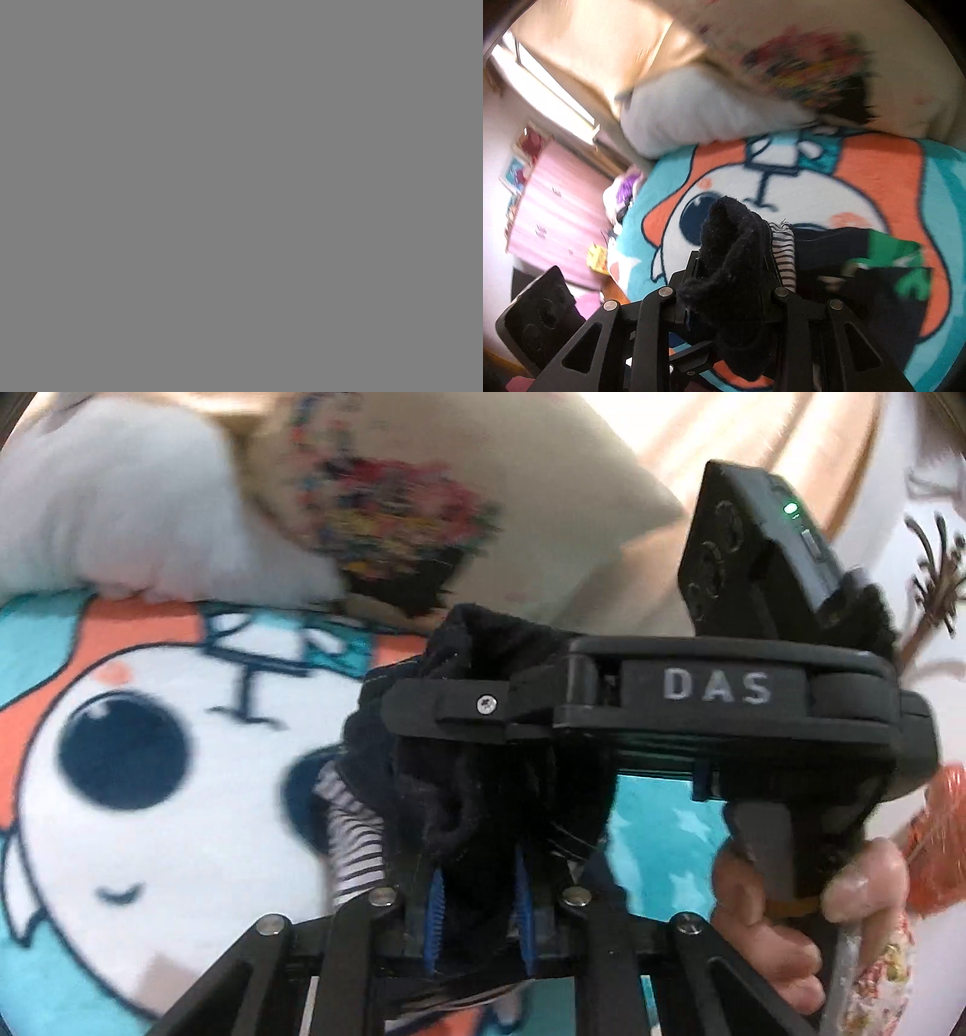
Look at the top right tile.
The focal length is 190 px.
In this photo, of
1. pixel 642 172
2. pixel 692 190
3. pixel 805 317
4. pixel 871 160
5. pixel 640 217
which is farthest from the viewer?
pixel 642 172

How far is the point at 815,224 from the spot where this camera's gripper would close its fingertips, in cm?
12.5

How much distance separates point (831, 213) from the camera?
18.6 centimetres

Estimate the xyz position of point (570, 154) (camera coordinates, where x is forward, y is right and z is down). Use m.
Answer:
(1.224, -1.371, -0.484)

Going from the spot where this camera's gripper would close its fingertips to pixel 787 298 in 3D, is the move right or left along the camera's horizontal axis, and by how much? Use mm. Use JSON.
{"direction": "right", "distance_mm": 28}

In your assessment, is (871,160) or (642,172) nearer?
(871,160)

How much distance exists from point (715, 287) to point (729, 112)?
10.28 inches

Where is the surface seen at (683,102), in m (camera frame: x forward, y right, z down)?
(0.254, -0.060, -0.165)

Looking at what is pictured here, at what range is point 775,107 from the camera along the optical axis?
23.5 centimetres

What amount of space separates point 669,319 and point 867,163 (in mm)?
258

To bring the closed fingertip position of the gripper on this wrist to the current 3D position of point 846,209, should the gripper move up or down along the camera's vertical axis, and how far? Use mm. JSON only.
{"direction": "up", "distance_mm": 34}

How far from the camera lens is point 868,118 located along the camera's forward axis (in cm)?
15.3

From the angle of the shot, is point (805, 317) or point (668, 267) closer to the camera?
point (805, 317)

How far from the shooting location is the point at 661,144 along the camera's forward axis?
376 mm

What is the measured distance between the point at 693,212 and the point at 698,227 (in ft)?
0.118

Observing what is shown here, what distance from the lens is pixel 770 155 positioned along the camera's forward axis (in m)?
0.274

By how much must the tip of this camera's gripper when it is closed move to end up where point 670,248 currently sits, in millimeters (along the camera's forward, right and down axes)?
(167, -85, 32)

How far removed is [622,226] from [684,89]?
357 mm

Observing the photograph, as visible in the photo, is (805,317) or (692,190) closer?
(805,317)

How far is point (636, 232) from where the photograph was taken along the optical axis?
377mm

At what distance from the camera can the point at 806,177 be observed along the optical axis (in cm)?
22.4

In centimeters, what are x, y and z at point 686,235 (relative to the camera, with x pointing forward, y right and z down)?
(29.1, -5.5, 4.5)

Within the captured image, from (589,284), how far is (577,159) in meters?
1.253

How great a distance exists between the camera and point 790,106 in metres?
0.219

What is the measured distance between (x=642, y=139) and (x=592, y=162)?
1.386 meters

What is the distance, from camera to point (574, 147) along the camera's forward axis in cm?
113.7

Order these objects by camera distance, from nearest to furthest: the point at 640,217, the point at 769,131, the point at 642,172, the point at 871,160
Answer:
1. the point at 871,160
2. the point at 769,131
3. the point at 640,217
4. the point at 642,172
